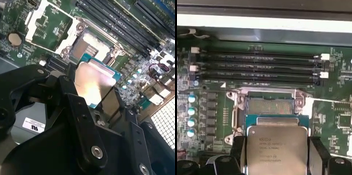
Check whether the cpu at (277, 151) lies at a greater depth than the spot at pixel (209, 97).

no

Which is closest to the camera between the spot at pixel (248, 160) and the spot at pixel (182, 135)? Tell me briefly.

It's the spot at pixel (248, 160).

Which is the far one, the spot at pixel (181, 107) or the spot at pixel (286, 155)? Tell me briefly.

The spot at pixel (181, 107) is the more distant one.

